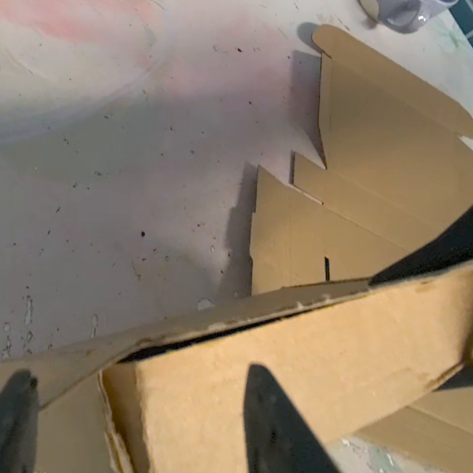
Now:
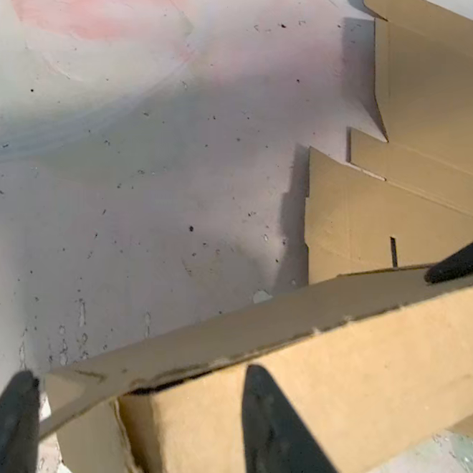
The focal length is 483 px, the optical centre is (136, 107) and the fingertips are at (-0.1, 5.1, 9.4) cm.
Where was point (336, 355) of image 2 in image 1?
[300, 339]
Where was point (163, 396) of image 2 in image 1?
[147, 364]
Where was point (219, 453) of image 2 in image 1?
[196, 422]
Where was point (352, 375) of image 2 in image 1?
[313, 359]
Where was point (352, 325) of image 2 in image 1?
[315, 312]
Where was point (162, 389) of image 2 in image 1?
[146, 356]
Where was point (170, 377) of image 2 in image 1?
[151, 343]
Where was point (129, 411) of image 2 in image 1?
[111, 378]
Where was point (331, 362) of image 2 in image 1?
[296, 345]
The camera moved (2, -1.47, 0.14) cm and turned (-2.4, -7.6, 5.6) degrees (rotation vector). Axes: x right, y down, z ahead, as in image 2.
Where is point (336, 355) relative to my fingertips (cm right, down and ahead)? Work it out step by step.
In image 1: (300, 339)
Lens distortion: small
Without the rotation = (300, 339) rotated by (2.4, 7.6, -5.6) degrees = (394, 307)
Parallax in x = 394 - 336 = 58 px
Pixels from centre = 394 - 136 = 258 px
Depth = (focal length · move right - pixels from centre · move ahead) / parallax = (483 · 2 - 258 · 0.14) / 58 = (966 - 36.12) / 58 = 929.88 / 58 = 16.0 cm
Right of the camera ≈ 6.7 cm
Down from the camera ≈ 7.6 cm
Offset = (right, down, depth) - fingertips = (6.7, 7.6, 16.0) - (-0.1, 5.1, 9.4) = (6.8, 2.5, 6.6) cm
If I closed now, would that point be between the fingertips? no
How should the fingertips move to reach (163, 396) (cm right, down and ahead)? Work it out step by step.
In image 1: (147, 364)
Lens distortion: small
Without the rotation = (147, 364) rotated by (2.4, 7.6, -5.6) degrees = (235, 337)
Parallax in x = 235 - 163 = 72 px
Pixels from centre = 235 - 136 = 99 px
Depth = (focal length · move right - pixels from centre · move ahead) / parallax = (483 · 2 - 99 · 0.14) / 72 = (966 - 13.86) / 72 = 952.14 / 72 = 13.2 cm
Right of the camera ≈ 0.8 cm
Down from the camera ≈ 7.3 cm
Offset = (right, down, depth) - fingertips = (0.8, 7.3, 13.2) - (-0.1, 5.1, 9.4) = (0.9, 2.2, 3.8) cm
If I closed now, would that point be between the fingertips? no
